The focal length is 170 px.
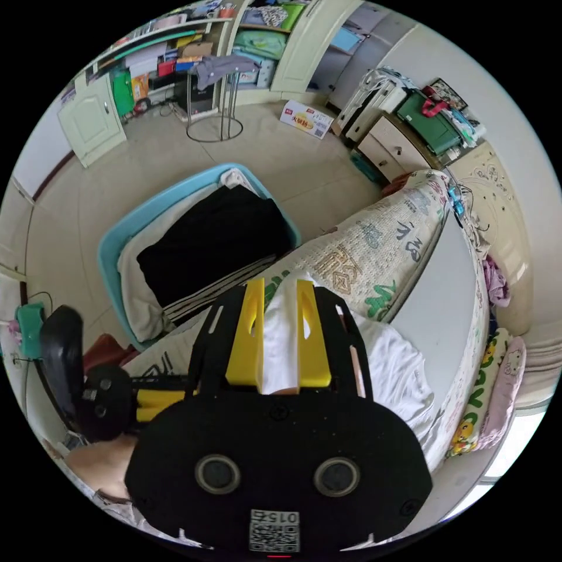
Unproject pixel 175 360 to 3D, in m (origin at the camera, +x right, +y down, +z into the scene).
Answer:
(-0.130, 0.095, 0.172)

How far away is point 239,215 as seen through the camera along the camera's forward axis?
1.337 feet

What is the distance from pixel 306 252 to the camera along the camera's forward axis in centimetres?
26.9

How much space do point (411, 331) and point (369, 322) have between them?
117 millimetres

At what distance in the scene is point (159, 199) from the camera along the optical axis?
38.2cm

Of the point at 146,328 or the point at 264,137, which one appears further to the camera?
the point at 264,137

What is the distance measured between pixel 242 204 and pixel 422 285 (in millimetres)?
495

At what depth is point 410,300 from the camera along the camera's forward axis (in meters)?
0.272

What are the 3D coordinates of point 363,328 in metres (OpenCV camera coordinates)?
(0.136, 0.069, 0.245)

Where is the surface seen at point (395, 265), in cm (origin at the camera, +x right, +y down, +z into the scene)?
(24.5, -4.2, 30.0)

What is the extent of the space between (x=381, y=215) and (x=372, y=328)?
278 mm

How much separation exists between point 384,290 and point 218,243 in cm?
38.5

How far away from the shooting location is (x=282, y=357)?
0.669ft

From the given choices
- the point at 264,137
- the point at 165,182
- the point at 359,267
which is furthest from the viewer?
the point at 264,137

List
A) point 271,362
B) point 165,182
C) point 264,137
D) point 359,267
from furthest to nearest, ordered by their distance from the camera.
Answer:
point 264,137 > point 165,182 > point 359,267 > point 271,362

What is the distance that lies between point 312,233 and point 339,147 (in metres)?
0.965

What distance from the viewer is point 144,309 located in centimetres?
34.5

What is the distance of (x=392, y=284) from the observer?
284 mm

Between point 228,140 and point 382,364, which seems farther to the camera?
point 228,140

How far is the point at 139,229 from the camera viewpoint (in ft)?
1.281

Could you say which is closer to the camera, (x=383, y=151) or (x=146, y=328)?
(x=146, y=328)

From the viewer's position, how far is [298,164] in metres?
0.889

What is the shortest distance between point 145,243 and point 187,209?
16.1 cm
